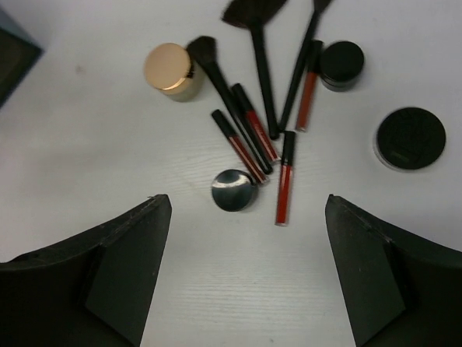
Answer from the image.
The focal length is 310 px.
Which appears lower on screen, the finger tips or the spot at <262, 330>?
The spot at <262, 330>.

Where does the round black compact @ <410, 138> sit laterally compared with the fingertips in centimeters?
15.7 cm to the right.

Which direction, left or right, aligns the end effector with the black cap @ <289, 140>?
Right.

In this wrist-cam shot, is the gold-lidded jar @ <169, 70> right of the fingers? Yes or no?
No.

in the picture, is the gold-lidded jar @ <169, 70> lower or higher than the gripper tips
Higher.

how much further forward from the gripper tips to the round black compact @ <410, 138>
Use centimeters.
Roughly 12.5 cm.

